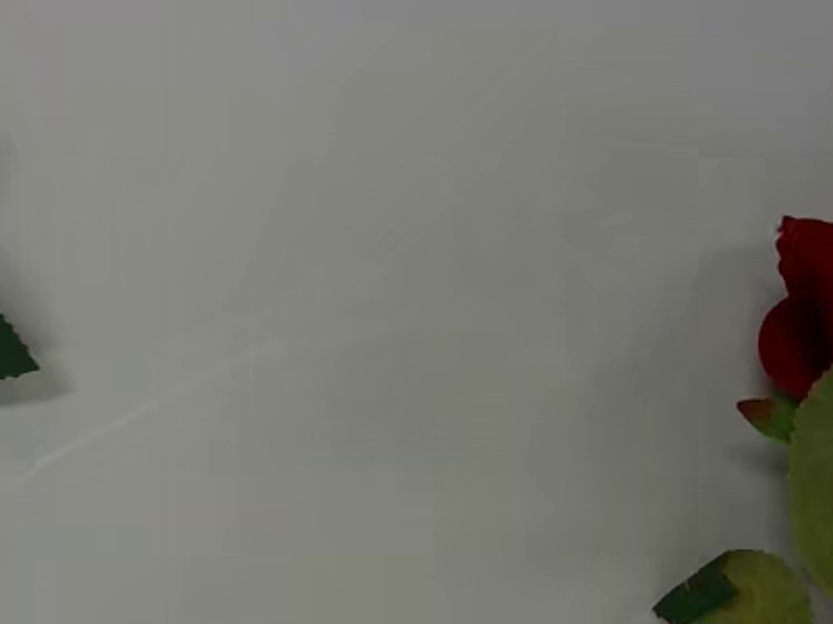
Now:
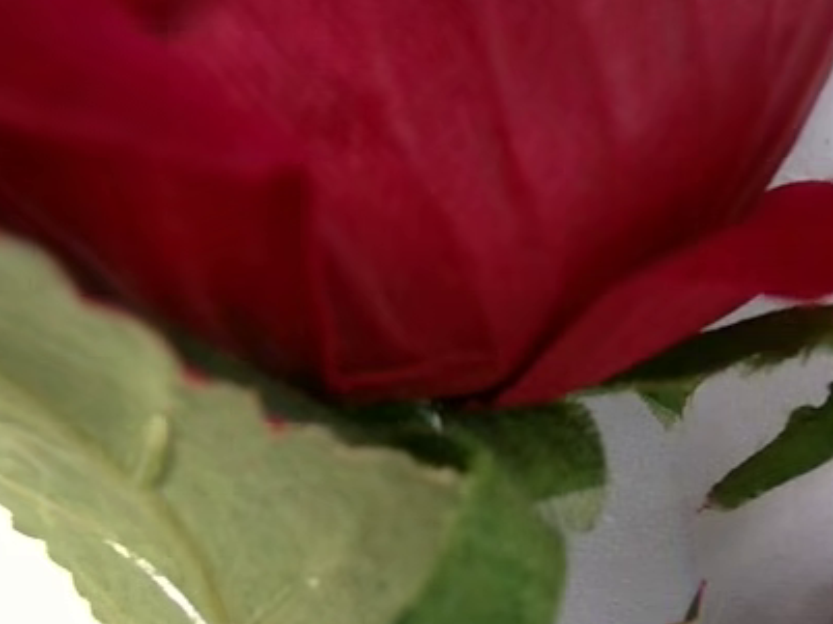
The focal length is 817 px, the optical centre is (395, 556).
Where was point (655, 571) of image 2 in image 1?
out of view
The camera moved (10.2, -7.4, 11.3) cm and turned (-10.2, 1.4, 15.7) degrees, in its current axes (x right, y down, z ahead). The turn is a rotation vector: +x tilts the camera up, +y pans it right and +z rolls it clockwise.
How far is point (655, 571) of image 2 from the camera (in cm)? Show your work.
Same point in image 1: out of view, so can't triangulate
Depth by eye ≈ 9.6 cm
